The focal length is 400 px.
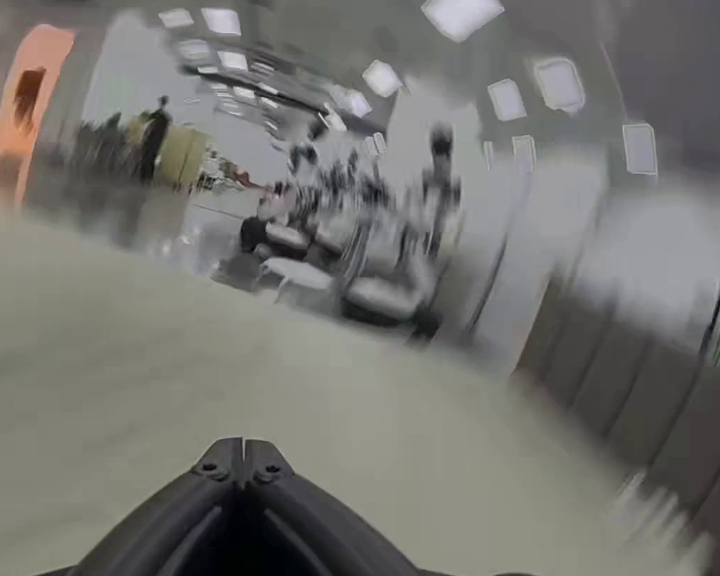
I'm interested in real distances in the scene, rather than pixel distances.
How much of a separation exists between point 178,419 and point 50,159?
25.153ft

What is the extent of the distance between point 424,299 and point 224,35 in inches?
283.78

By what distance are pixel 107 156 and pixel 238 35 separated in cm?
370.4

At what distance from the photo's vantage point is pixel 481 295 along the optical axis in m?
3.639

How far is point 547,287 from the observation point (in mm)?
1226

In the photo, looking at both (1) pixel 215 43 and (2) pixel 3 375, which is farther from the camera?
(1) pixel 215 43

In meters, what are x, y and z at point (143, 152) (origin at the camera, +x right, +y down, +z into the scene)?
(-3.809, -2.521, 6.222)

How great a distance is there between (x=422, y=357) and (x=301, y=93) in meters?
7.839

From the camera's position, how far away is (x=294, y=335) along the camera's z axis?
0.913m

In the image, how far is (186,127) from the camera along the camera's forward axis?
693.1 centimetres

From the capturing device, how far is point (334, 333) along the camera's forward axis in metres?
1.043

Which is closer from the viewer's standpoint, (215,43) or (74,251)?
(74,251)

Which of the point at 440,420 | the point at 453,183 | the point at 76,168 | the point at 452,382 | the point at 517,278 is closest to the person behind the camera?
the point at 440,420

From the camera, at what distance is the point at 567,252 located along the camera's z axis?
264.3cm

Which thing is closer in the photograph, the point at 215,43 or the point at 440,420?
the point at 440,420

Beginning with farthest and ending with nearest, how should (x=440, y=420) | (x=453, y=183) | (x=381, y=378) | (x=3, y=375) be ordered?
(x=453, y=183)
(x=381, y=378)
(x=440, y=420)
(x=3, y=375)

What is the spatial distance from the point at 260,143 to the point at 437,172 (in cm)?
602.3

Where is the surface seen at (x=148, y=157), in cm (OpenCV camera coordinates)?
(-373.9, -242.8, 627.0)

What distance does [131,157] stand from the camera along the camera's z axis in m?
6.152

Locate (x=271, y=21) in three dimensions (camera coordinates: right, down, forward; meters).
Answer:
(-1.481, -5.494, 6.940)

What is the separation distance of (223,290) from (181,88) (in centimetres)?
769.9

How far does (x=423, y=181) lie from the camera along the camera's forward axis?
2578mm

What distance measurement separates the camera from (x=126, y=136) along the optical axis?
19.688ft
